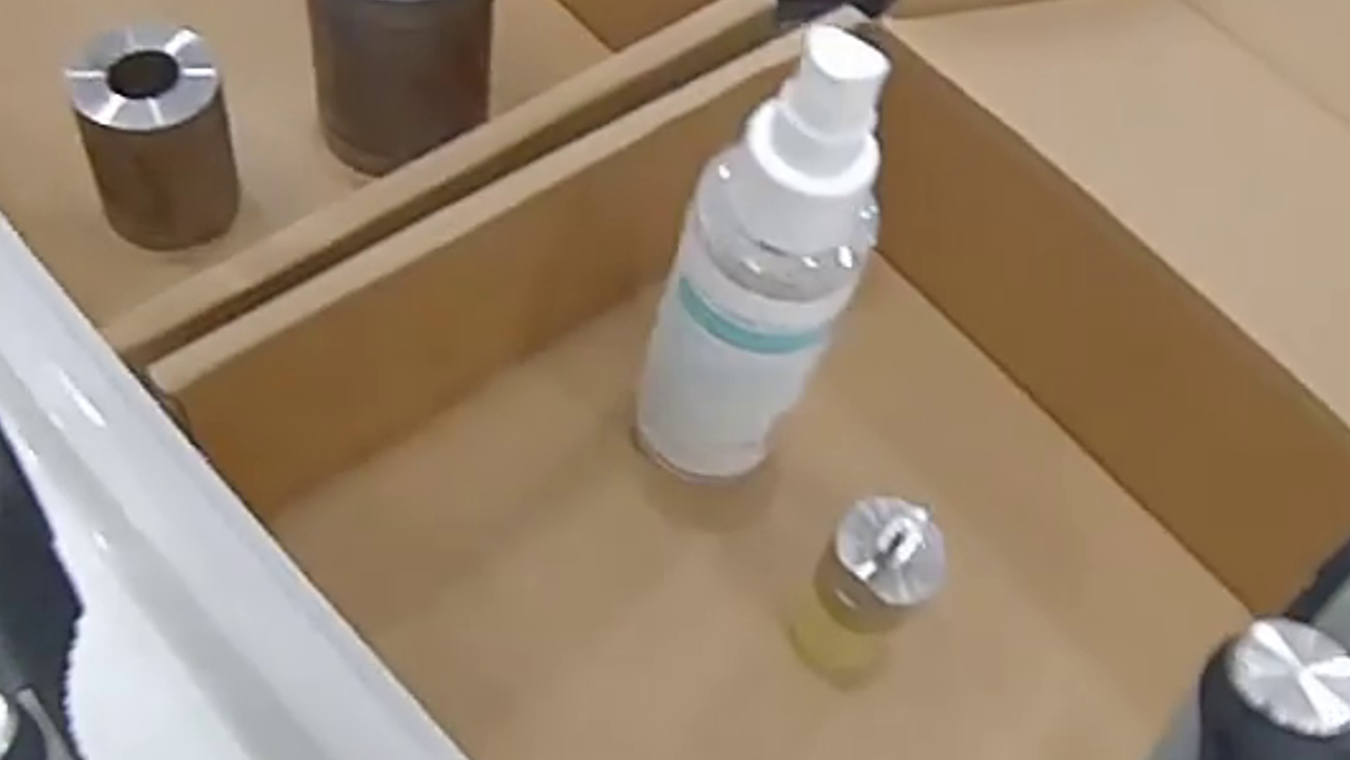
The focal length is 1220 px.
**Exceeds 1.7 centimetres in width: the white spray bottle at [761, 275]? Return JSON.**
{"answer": true}

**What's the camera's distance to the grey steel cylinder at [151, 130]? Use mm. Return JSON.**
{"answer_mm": 304}

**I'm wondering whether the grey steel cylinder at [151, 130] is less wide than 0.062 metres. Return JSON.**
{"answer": true}

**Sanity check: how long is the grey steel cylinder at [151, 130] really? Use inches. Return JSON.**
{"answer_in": 2.4}

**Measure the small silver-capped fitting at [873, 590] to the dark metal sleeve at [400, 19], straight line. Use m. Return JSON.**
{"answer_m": 0.186}

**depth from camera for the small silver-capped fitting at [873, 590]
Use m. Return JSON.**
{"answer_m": 0.269}

